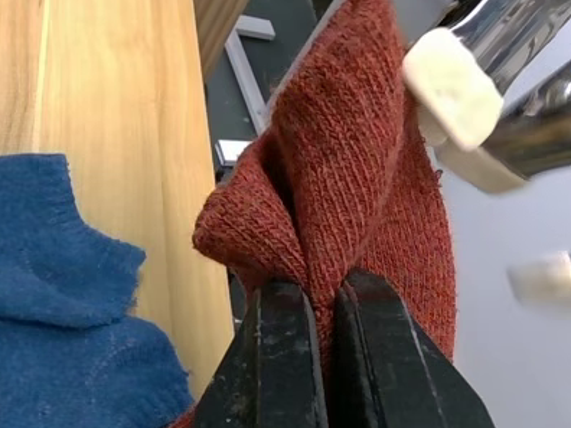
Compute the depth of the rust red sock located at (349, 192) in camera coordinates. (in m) Looks like 0.090 m.
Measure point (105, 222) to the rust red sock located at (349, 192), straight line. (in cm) Looks like 21.7 cm.
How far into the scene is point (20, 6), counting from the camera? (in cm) Somewhere near 33.8 cm.
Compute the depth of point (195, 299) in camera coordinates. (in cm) It's about 28.4 cm away.
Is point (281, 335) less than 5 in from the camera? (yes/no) Yes.
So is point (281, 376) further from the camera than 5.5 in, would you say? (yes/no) No.
